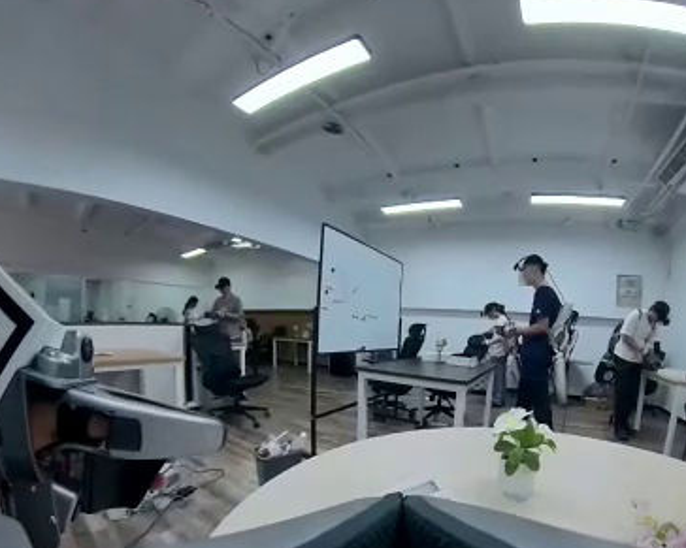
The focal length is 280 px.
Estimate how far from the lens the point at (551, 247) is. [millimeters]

Depth: 4372 millimeters.

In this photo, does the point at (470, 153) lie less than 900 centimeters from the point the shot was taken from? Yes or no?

yes

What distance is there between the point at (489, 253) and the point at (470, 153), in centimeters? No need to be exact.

Roughly 198 centimeters in a straight line.

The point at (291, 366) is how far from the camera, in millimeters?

I'd say 6089 millimeters.

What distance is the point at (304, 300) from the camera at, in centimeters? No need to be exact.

585 centimeters.

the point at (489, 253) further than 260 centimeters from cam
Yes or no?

yes

